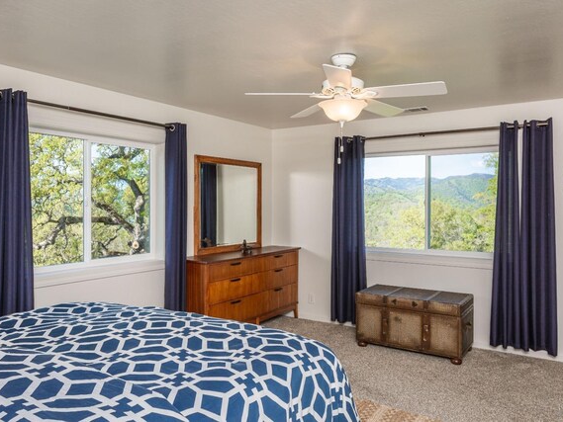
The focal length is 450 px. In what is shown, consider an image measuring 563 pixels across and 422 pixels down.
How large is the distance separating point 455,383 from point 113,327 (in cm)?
262

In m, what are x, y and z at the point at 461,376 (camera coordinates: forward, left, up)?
(3.66, -1.46, -1.34)

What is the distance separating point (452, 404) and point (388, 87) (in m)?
2.21

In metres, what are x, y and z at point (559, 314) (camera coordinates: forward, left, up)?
(4.05, -2.48, -0.93)

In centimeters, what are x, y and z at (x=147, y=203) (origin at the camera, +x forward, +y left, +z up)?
(428, 127, 8)

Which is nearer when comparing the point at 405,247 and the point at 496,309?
the point at 496,309

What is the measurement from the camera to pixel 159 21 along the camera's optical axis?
229 centimetres

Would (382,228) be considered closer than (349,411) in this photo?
No

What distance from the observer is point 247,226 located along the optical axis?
5.38 metres

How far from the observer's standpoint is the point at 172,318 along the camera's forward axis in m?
2.51

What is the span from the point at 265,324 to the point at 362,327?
1256mm

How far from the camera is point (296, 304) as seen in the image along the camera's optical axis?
544 cm

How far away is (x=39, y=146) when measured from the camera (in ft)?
11.2

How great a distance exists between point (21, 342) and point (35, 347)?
0.40ft

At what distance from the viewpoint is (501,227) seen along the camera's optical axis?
4.13m

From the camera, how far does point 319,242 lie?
540 centimetres

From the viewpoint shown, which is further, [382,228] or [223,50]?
[382,228]

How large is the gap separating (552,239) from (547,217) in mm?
193

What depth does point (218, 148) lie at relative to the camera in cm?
486

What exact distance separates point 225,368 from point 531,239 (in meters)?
3.31

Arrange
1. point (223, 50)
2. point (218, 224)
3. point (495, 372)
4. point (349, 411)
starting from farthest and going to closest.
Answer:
point (218, 224) > point (495, 372) > point (223, 50) > point (349, 411)

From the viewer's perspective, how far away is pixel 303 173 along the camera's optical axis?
5511 mm

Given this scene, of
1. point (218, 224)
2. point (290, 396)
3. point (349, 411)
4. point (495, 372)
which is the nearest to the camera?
point (290, 396)
